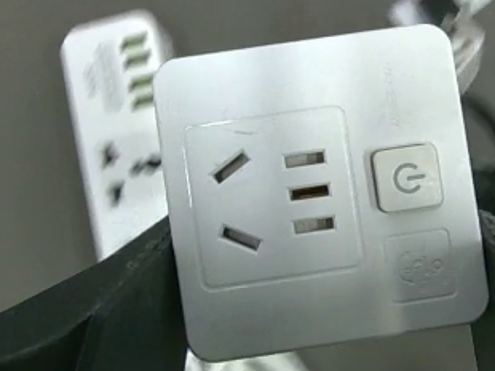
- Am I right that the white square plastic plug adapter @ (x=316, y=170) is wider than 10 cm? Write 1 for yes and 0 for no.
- 0
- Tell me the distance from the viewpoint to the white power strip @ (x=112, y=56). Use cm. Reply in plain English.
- Along the camera's viewing axis, the white power strip @ (x=112, y=56) is 32.1 cm out.
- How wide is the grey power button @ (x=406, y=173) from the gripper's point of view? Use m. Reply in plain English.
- The breadth of the grey power button @ (x=406, y=173) is about 0.012 m.
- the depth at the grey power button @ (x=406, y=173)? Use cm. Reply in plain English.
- From where the picture was taken, the grey power button @ (x=406, y=173) is about 11.8 cm away.
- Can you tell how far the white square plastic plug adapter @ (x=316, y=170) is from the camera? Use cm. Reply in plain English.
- The depth of the white square plastic plug adapter @ (x=316, y=170) is 11.8 cm.
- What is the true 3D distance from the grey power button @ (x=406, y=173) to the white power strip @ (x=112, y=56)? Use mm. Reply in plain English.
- The grey power button @ (x=406, y=173) and the white power strip @ (x=112, y=56) are 245 mm apart.
